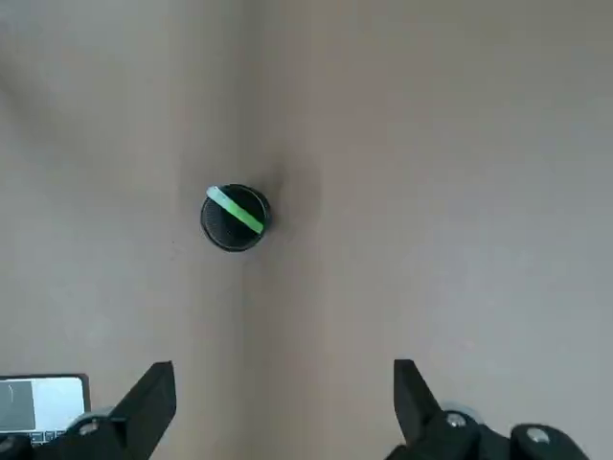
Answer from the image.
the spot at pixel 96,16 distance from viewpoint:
56.9 cm
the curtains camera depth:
Can't see any curtains
